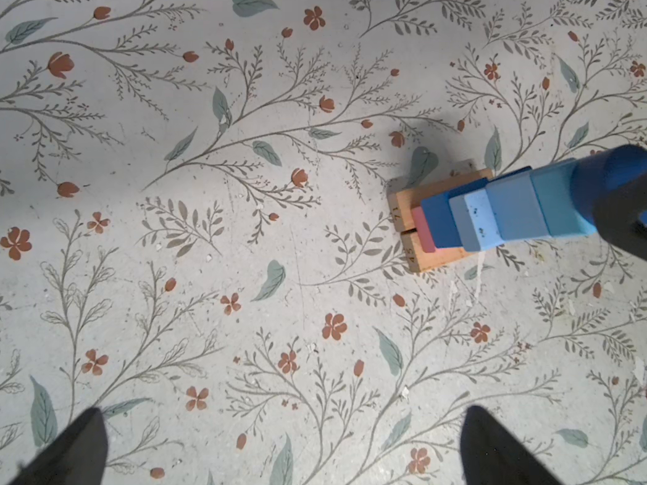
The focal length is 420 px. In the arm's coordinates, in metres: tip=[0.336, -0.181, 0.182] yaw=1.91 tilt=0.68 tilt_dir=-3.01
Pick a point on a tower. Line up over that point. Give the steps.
Tower: at (491, 215)
Going straight down, the gripper lands at: (233, 339)
Gap right in the picture ≈ 0.130 m
Gap up in the picture ≈ 0.064 m
Picture right, in the arm's axes = (cos(yaw), sin(yaw)) = (cos(1.91), sin(1.91)) = (-0.333, 0.943)
Picture up, in the arm's axes = (-sin(yaw), cos(yaw)) = (-0.943, -0.333)
Move = gap right · picture right + gap up · picture up = 0.130 · (-0.333, 0.943) + 0.064 · (-0.943, -0.333) = (-0.104, 0.101) m
New position = tip + move = (0.336, -0.181) + (-0.104, 0.101) = (0.232, -0.080) m
Distance to move = √((-0.104)² + 0.101²) = 0.145 m
Lined up before the move (within 0.02 m)? 0.145 ≥ 0.02, so no
